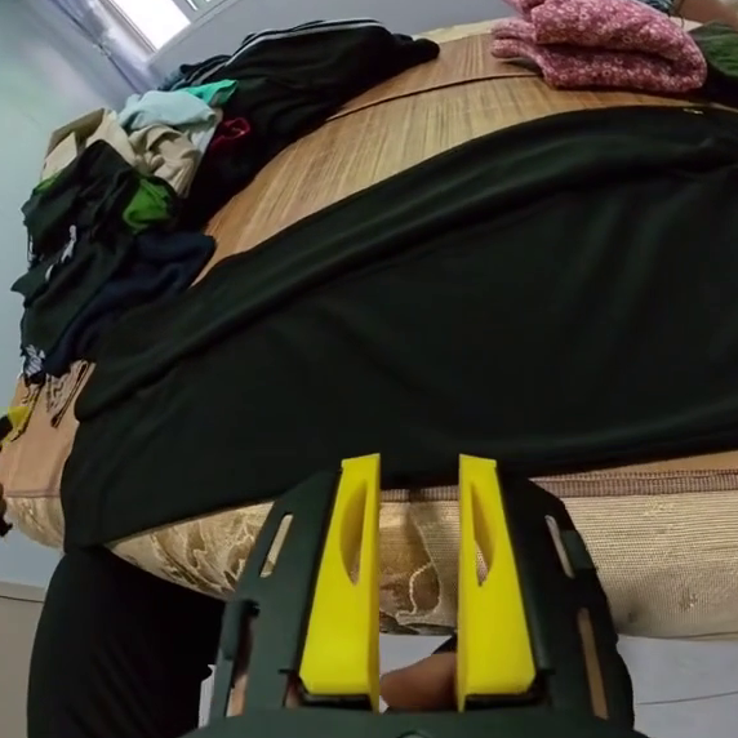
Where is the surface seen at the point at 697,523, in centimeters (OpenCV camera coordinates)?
(22.8, 9.0, 16.5)

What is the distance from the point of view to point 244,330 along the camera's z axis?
0.472m

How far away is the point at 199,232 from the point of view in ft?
2.585

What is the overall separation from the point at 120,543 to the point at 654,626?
71.1cm

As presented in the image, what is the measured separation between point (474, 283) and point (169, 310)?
1.909ft

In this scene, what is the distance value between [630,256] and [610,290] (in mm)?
47

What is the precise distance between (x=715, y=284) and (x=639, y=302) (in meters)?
0.074

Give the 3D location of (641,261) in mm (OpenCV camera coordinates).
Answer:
(209, -101, 237)

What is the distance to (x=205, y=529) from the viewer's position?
35.9 cm

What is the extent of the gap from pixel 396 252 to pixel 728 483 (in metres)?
0.358

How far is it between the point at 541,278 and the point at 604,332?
2.75 inches

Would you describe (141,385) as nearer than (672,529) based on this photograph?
No

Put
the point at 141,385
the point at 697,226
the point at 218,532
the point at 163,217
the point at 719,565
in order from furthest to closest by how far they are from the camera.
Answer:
the point at 163,217
the point at 141,385
the point at 218,532
the point at 697,226
the point at 719,565

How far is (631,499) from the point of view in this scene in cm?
19.8

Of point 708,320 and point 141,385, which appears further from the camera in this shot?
point 141,385

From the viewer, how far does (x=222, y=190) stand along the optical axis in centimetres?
86.7

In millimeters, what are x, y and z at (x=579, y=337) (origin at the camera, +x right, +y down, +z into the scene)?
(144, -29, 227)

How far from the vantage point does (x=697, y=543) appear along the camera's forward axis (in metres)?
0.160

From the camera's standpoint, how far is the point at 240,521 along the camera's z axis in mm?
338

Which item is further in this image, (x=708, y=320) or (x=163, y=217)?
(x=163, y=217)

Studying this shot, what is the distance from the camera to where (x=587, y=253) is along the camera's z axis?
26.2 cm

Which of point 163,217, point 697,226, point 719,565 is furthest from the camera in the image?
point 163,217

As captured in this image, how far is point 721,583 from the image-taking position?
0.142 metres
